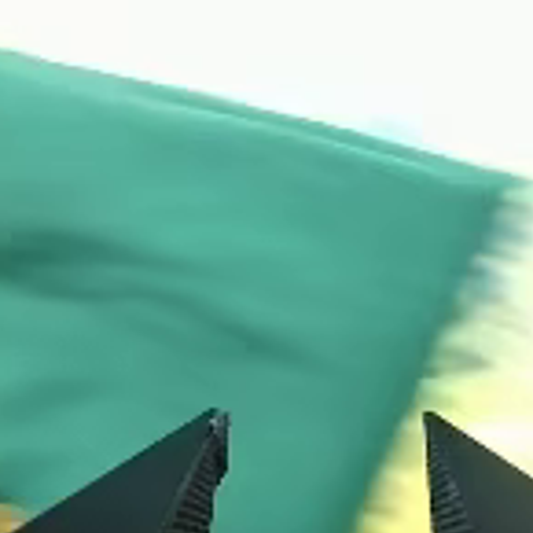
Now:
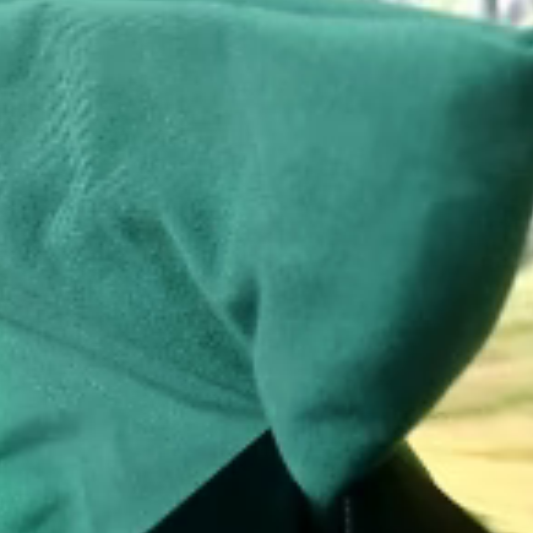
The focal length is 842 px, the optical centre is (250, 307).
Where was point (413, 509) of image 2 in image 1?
on the gripper
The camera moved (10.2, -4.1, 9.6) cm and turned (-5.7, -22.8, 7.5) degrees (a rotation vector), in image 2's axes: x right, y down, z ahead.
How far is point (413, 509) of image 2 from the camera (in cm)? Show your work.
In image 1: it moves with the camera, so can't triangulate
Estimated depth: about 11.8 cm
